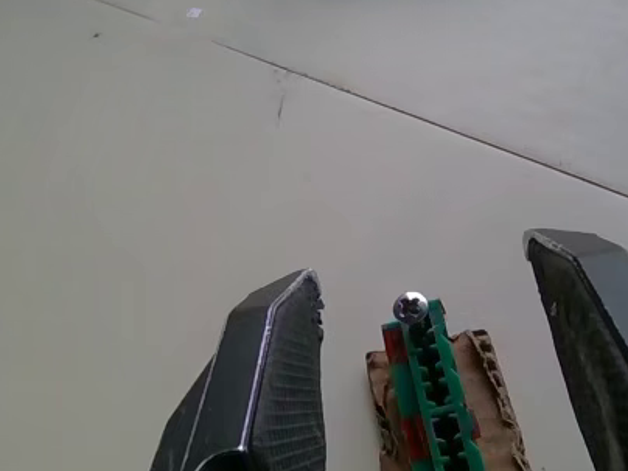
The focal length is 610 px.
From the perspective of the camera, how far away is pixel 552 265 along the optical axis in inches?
3.25

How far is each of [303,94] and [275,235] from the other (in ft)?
0.168

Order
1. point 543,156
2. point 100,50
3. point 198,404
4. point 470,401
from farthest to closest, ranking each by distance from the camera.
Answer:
point 100,50
point 543,156
point 470,401
point 198,404

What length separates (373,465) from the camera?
0.120 metres

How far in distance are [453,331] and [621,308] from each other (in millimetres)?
66

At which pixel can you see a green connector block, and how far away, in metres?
(442, 420), 0.105 metres

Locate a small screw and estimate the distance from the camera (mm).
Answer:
(409, 305), 111 mm

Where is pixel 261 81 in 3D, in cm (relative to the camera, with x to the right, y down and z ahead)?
(-1.6, -4.7, 19.0)

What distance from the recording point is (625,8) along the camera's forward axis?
0.177m

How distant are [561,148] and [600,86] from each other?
0.025 m

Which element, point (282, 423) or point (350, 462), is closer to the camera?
point (282, 423)

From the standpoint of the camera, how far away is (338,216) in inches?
6.07

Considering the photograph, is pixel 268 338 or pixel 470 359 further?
pixel 470 359

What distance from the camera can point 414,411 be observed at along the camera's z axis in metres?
0.109

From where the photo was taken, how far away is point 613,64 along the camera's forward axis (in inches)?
6.53

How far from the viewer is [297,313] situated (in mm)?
86

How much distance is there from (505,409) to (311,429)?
4.6 centimetres

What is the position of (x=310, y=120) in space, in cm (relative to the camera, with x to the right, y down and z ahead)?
(-0.1, -3.3, 17.6)

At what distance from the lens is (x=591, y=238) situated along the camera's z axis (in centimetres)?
8.2
